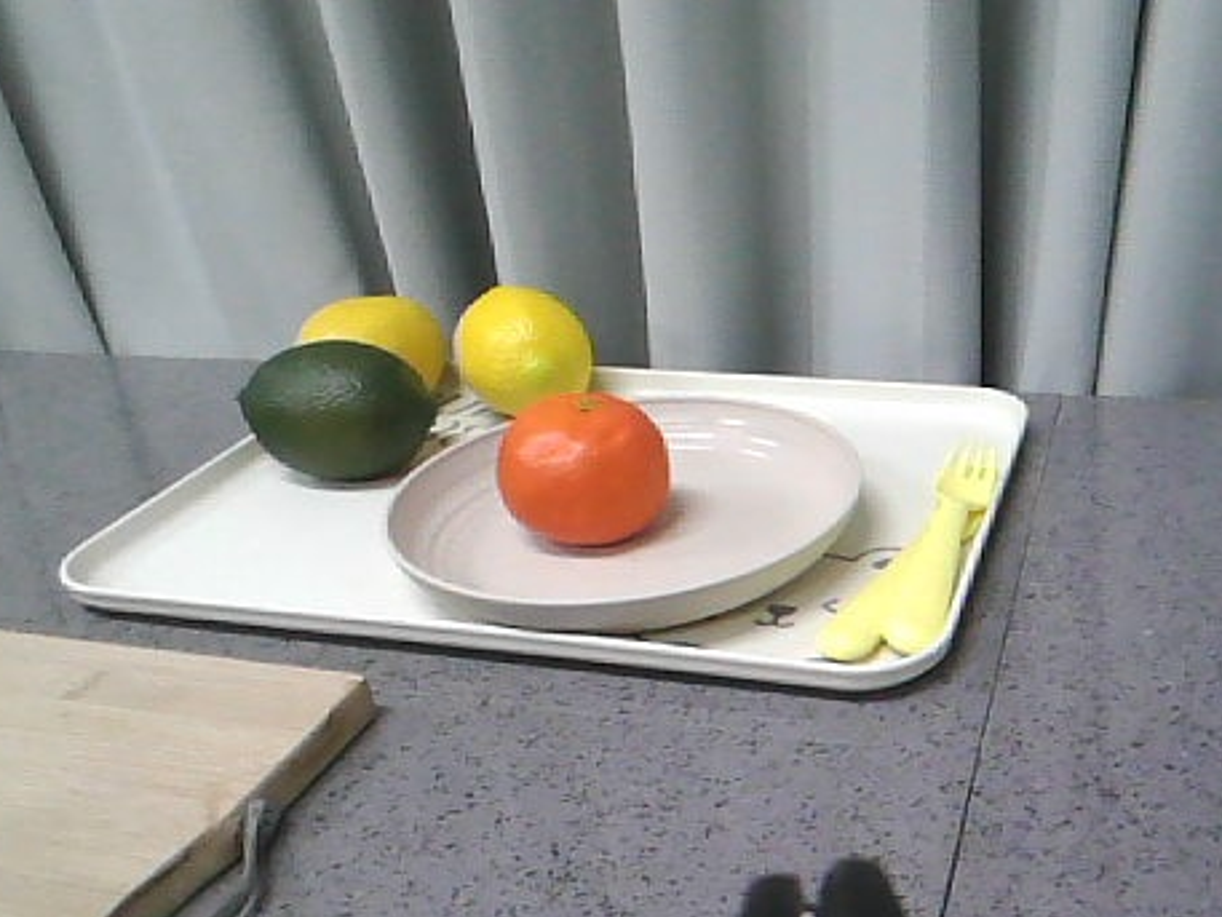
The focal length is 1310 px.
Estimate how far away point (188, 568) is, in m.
0.567
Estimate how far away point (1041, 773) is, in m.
0.415
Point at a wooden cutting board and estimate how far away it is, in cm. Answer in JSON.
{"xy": [110, 760], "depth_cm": 42.3}
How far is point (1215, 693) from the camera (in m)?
0.448
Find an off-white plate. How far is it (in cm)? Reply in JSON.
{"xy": [766, 477], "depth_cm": 59.9}
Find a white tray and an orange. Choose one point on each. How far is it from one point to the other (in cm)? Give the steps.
White tray: at (241, 544), depth ≈ 58.2 cm
Orange: at (581, 471), depth ≈ 52.2 cm
Offset in the image plane ≈ 16.1 cm
Depth offset = 58.2 − 52.2 = 6.0 cm
Straight-line distance = √(offset in the image plane² + depth offset²) = √(16.1² + 6.0²) = 17.2 cm
